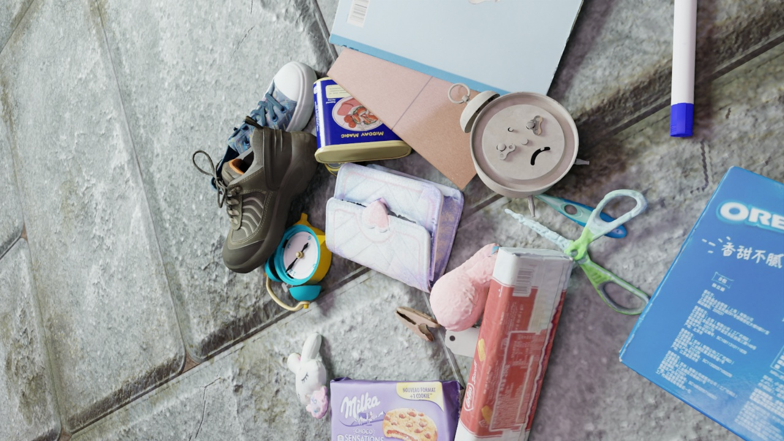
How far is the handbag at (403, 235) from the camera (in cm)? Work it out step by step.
Edge pixels: (325, 203), (452, 246)
Physical span ~ 16.1 cm
Apparent span = sqrt((452 - 325)**2 + (246 - 203)**2) = 134 px
Focal length ~ 560 px
Distance = focal length * physical span / apparent span = 560 * 16.1 / 134 = 67.3 cm
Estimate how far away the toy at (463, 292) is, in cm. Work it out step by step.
Edge pixels: (484, 246), (463, 330)
Physical span ~ 9.3 cm
Apparent span = sqrt((484 - 463)**2 + (330 - 246)**2) = 87 px
Distance = focal length * physical span / apparent span = 560 * 9.3 / 87 = 59.9 cm
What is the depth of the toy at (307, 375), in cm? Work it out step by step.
Edge pixels: (308, 335), (320, 418)
Physical span ~ 11.3 cm
Apparent span = sqrt((320 - 308)**2 + (418 - 335)**2) = 84 px
Distance = focal length * physical span / apparent span = 560 * 11.3 / 84 = 75.3 cm
